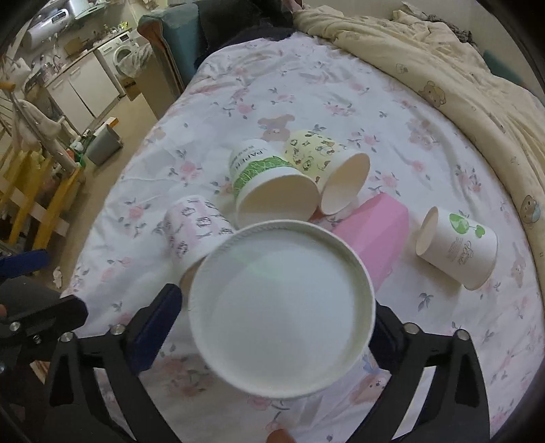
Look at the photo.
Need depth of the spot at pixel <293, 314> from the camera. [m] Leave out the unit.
0.08
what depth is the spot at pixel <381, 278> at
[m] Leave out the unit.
0.13
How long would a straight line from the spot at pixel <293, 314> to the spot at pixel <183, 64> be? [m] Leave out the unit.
0.55
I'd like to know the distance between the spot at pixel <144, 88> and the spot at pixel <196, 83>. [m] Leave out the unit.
0.52
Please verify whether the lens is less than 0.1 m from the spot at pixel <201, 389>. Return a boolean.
False
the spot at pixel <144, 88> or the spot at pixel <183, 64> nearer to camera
spot at pixel <183, 64>
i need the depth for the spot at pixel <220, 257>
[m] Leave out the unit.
0.09
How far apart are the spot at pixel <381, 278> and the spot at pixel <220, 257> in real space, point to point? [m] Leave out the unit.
0.11
